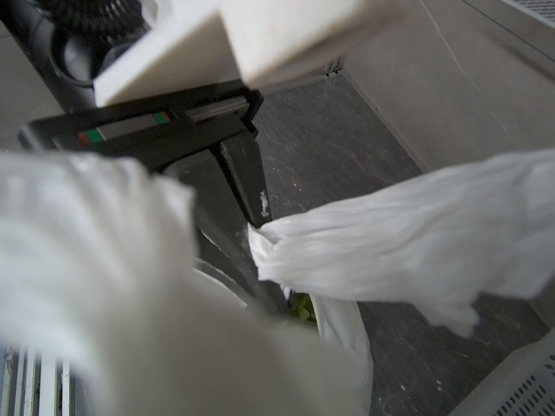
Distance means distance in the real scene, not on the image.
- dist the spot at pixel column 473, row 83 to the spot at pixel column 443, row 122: 7.5 cm
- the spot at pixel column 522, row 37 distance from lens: 34.9 cm
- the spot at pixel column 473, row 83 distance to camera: 41.8 cm
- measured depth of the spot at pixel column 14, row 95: 43.9 cm
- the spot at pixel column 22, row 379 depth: 30.6 cm
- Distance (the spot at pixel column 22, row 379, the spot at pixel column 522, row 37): 83.6 cm
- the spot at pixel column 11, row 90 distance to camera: 43.1 cm
